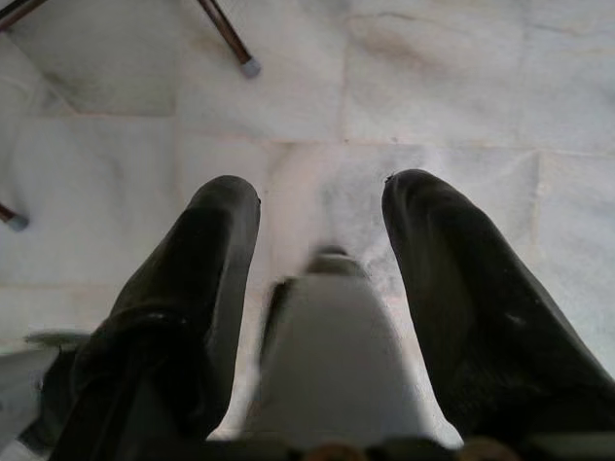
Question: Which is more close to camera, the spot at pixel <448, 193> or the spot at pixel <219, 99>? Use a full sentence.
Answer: In the comparison between the spot at pixel <448, 193> and the spot at pixel <219, 99>, the closer to the camera is the spot at pixel <448, 193>.

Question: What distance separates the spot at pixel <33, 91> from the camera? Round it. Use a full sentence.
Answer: The distance between the lens and the spot at pixel <33, 91> is 0.68 meters.

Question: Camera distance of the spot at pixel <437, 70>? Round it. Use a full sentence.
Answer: In this image, the depth of the spot at pixel <437, 70> is roughly 0.62 meters.

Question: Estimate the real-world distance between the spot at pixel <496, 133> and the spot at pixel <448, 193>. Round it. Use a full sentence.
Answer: From the spot at pixel <496, 133> to the spot at pixel <448, 193> it is 0.62 meters.

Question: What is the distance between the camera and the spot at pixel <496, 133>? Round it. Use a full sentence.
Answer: Relative to the camera, the spot at pixel <496, 133> sits at a depth of 0.62 meters.

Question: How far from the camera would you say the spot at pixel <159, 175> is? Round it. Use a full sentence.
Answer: From the lens, the spot at pixel <159, 175> is about 0.65 meters away.

